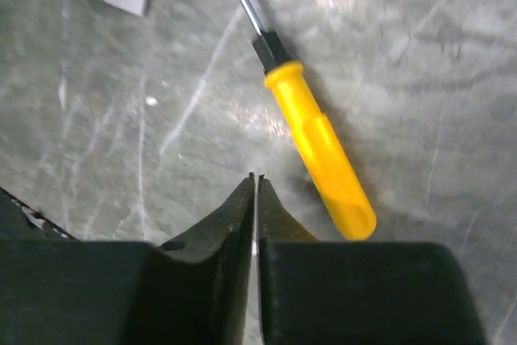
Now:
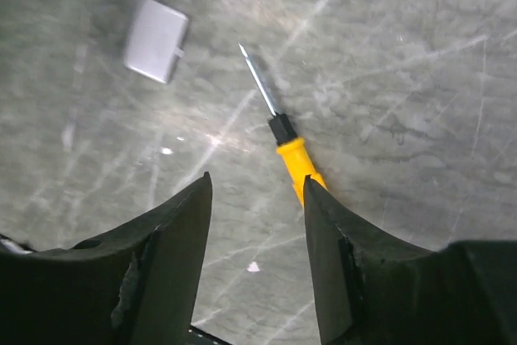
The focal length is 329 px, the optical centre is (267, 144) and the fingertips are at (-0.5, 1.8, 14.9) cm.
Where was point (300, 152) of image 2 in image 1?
[293, 83]
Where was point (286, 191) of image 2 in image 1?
[286, 145]
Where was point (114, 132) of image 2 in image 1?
[101, 84]
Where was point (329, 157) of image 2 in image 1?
[344, 91]
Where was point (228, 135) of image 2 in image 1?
[215, 73]
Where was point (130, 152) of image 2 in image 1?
[117, 106]
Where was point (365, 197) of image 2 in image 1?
[399, 149]
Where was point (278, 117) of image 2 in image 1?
[263, 35]
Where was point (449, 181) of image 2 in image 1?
out of view
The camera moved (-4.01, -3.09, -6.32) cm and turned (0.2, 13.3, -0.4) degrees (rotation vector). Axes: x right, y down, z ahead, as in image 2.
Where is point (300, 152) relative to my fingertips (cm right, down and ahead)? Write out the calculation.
Same point in image 1: (293, 83)
Lens distortion: small
Without the rotation = (293, 83) rotated by (-0.2, -13.3, 0.4) degrees = (217, 84)
Parallax in x = 217 - 300 = -83 px
Pixels from centre = 217 - 267 = -50 px
Depth = (focal length * move right - pixels from centre * move ahead) / parallax = (329 * (-4.01) - (-50) * (-6.32)) / (-83) = (-1319.29 - 316) / (-83) = -1635.29 / (-83) = 19.7 cm
Right of the camera = (x - centre x) * depth / focal length = (300 - 267) * 19.7 / 329 = 2.0 cm
Down from the camera = (y - centre y) * depth / focal length = (152 - 144) * 19.7 / 329 = 0.5 cm
From the fingertips = (right, down, depth) - fingertips = (2.0, 0.5, 19.7) - (-0.5, 1.8, 14.9) = (2.5, -1.3, 4.8) cm
Between the fingers? no
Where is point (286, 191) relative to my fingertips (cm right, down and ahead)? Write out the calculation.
Same point in image 1: (286, 145)
Lens distortion: small
Without the rotation = (286, 145) rotated by (-0.2, -13.3, 0.4) degrees = (209, 146)
Parallax in x = 209 - 286 = -77 px
Pixels from centre = 209 - 267 = -58 px
Depth = (focal length * move right - pixels from centre * move ahead) / parallax = (329 * (-4.01) - (-58) * (-6.32)) / (-77) = (-1319.29 - 366.56) / (-77) = -1685.85 / (-77) = 21.9 cm
Right of the camera = (x - centre x) * depth / focal length = (286 - 267) * 21.9 / 329 = 1.3 cm
Down from the camera = (y - centre y) * depth / focal length = (191 - 144) * 21.9 / 329 = 3.1 cm
From the fingertips = (right, down, depth) - fingertips = (1.3, 3.1, 21.9) - (-0.5, 1.8, 14.9) = (1.8, 1.3, 7.0) cm
Between the fingers? no
